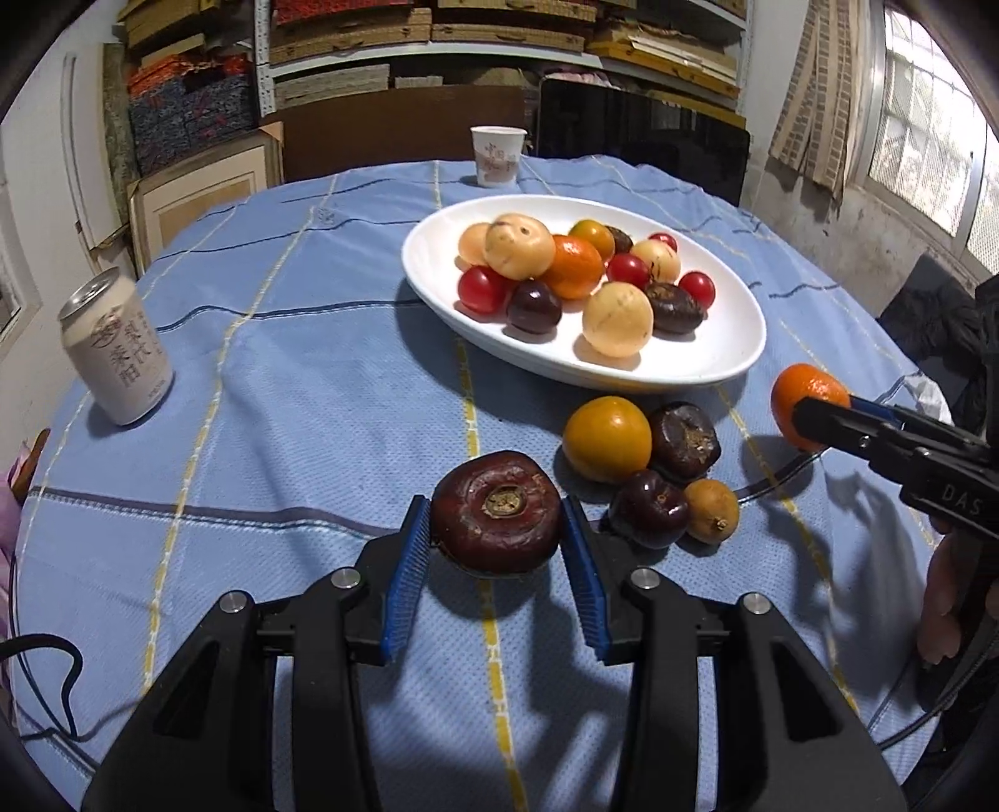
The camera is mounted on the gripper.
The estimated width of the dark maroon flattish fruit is 39 mm.
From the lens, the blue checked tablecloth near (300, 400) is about 184 mm away.
